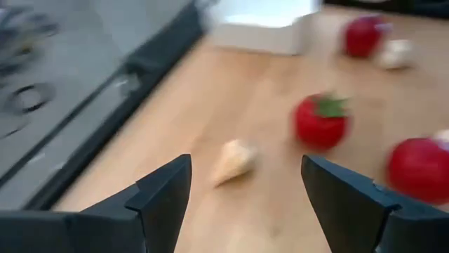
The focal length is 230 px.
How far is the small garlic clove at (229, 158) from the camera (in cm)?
27.1
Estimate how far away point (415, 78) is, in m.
0.369
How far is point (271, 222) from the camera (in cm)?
24.7
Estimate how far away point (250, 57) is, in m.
0.425
